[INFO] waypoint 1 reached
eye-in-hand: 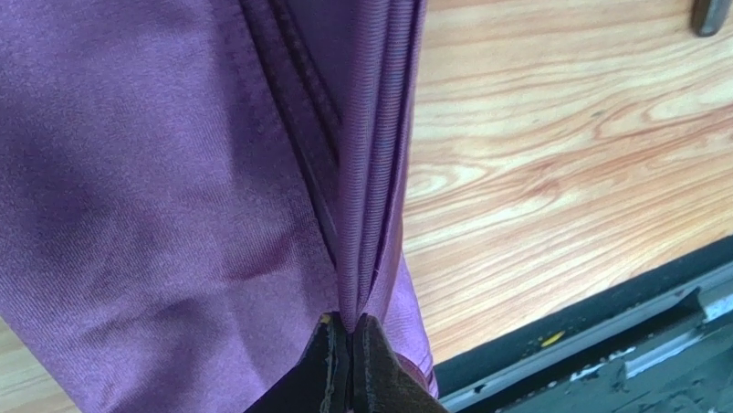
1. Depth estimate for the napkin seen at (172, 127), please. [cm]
The depth at the napkin seen at (172, 127) is 14.3 cm.
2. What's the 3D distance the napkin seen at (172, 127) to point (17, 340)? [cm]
The distance from the napkin seen at (172, 127) to point (17, 340) is 6.6 cm.
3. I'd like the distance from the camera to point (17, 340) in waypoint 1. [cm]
Seen from the camera, point (17, 340) in waypoint 1 lies at a depth of 14.3 cm.
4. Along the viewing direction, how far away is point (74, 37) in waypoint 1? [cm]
Along the camera's viewing axis, point (74, 37) in waypoint 1 is 12.7 cm out.
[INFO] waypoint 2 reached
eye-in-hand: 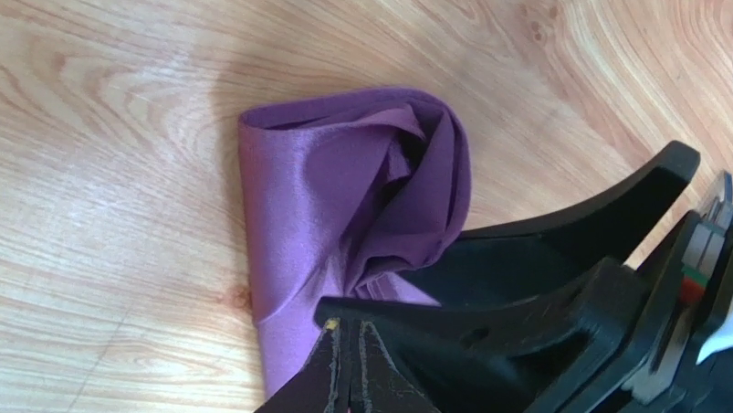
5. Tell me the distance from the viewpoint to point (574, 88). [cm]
Looking through the camera, point (574, 88) is about 29.2 cm away.
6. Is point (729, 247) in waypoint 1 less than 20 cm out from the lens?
no
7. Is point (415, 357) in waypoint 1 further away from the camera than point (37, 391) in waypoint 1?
yes
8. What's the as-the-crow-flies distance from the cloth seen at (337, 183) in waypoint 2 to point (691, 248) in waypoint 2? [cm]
A string stretched from the cloth seen at (337, 183) in waypoint 2 to point (691, 248) in waypoint 2 would measure 10.8 cm.
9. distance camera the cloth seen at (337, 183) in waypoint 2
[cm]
The cloth seen at (337, 183) in waypoint 2 lies at roughly 20.4 cm from the camera.
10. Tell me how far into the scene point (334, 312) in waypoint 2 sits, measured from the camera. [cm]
The distance between the lens and point (334, 312) in waypoint 2 is 20.8 cm.
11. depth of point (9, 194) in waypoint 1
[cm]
From where the picture was taken, point (9, 194) in waypoint 1 is about 12.9 cm away.
